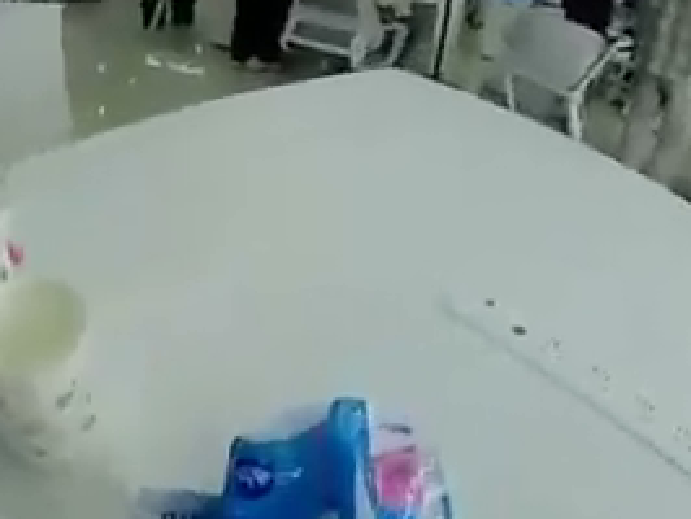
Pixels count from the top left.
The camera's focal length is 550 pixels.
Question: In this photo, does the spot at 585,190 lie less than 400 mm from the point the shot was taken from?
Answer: no

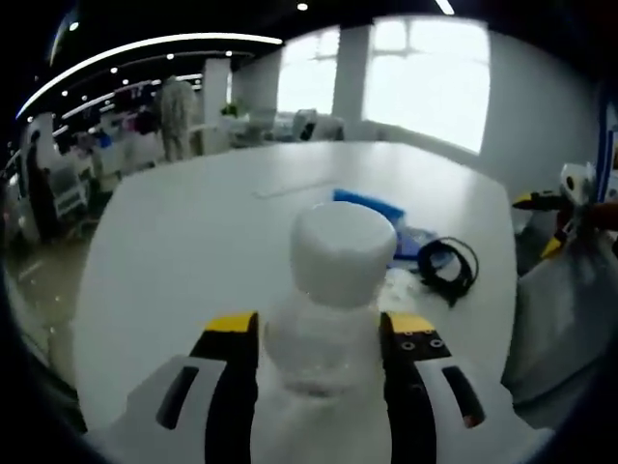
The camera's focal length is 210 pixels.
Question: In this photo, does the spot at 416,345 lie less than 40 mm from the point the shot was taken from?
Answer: no

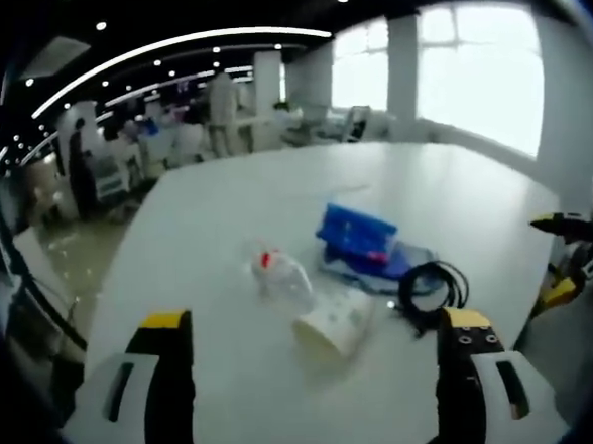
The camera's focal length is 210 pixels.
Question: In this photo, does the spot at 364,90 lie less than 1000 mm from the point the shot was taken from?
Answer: no

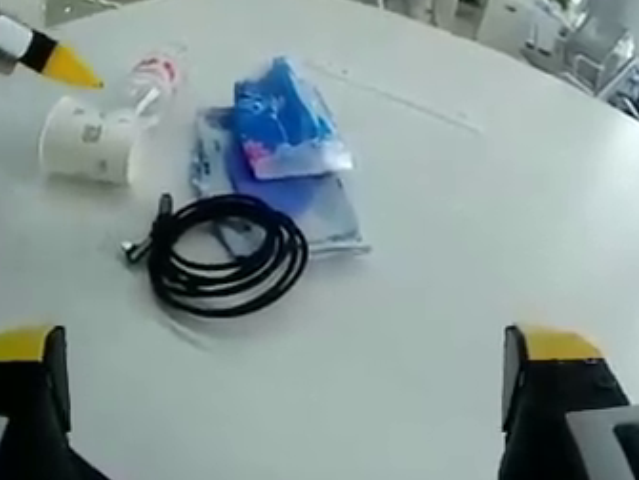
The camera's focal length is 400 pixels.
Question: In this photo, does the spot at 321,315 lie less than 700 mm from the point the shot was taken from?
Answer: yes

